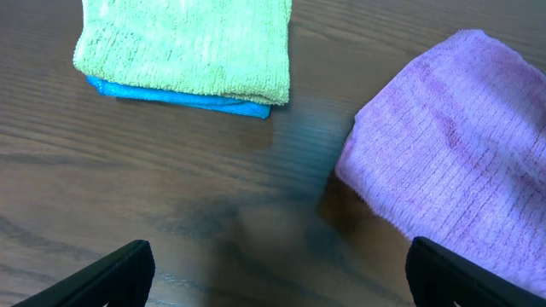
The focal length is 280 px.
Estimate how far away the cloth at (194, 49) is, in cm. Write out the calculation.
Actual size ≈ 15.2 cm
Endpoints: (76, 46), (287, 52)
Apparent size = sqrt((287 - 76)^2 + (52 - 46)^2) = 211 px
Depth = focal length * actual size / apparent size = 280 * 15.2 / 211 = 20.2 cm
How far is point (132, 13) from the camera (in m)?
0.21
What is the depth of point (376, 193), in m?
0.23
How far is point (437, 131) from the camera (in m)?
0.26
